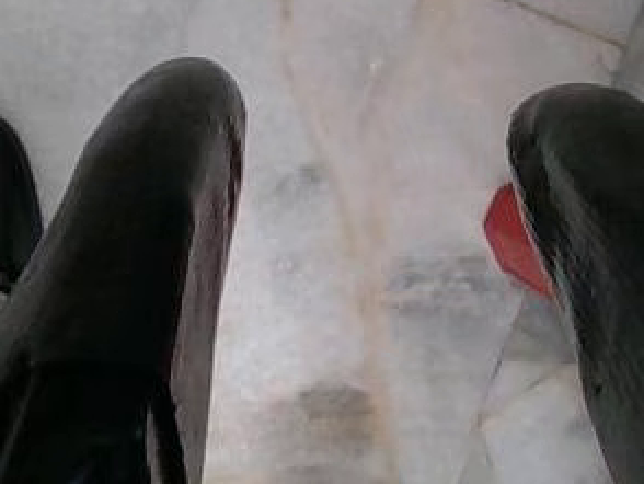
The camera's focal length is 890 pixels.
What's the depth to the spot at x=309, y=353? (Unit: m) Return JSON. Answer: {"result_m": 0.700}
From this vantage point, how far off is the spot at x=480, y=333? (Unit: m) Return JSON. Answer: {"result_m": 0.721}
how far between the spot at x=533, y=382 and the spot at x=309, y=353
(Unit: m) Return JSON. Answer: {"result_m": 0.183}
How far are the spot at x=272, y=447 and the spot at x=426, y=213 from each other? (Unit: m) Return JSON. Answer: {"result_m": 0.216}
distance from camera to the spot at x=533, y=382? (Unit: m) Return JSON. Answer: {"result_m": 0.741}
